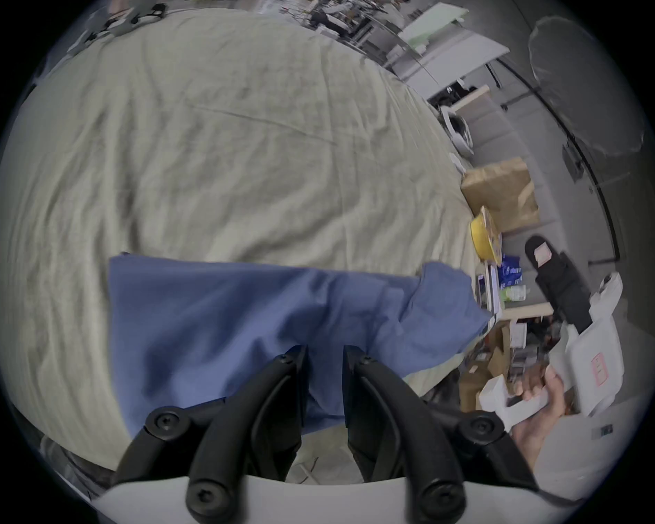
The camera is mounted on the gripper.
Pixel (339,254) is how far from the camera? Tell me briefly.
In this image, the depth of pixel (339,254) is roughly 19.6 cm.
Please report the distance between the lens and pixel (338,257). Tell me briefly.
Along the camera's viewing axis, pixel (338,257) is 19.5 cm out.
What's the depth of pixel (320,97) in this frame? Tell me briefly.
Pixel (320,97) appears at a camera distance of 25.1 cm.
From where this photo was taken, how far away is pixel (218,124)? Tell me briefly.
From the lens, pixel (218,124) is about 15.3 cm away.
